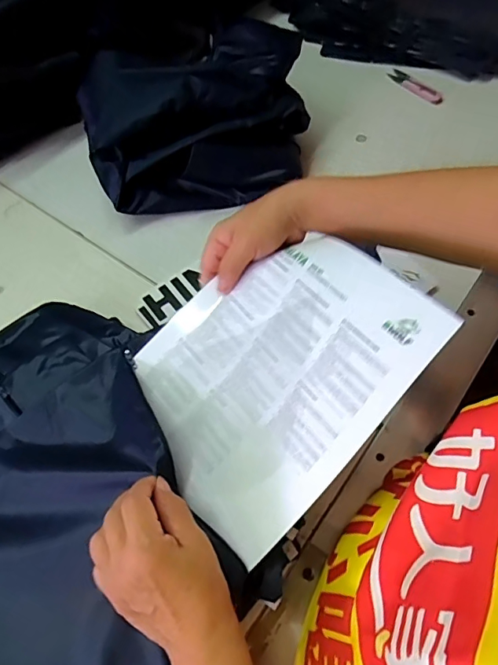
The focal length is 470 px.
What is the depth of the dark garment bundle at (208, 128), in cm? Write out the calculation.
Edge pixels: (81, 116), (308, 116)
True size ≈ 30.4 cm
Size in pixels = 308 - 81 = 227 px
Depth = focal length · true size / size in pixels = 470 · 30.4 / 227 = 62.9 cm
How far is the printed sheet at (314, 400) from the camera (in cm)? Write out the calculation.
Edge pixels: (383, 264), (179, 492)
True size ≈ 24.9 cm
Size in pixels = √((383 - 179)² + (492 - 264)²) = 306 px
Depth = focal length · true size / size in pixels = 470 · 24.9 / 306 = 38.2 cm
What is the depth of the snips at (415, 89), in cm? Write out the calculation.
Edge pixels: (388, 73), (441, 103)
True size ≈ 9.3 cm
Size in pixels = √((441 - 388)² + (103 - 73)²) = 61 px
Depth = focal length · true size / size in pixels = 470 · 9.3 / 61 = 71.7 cm
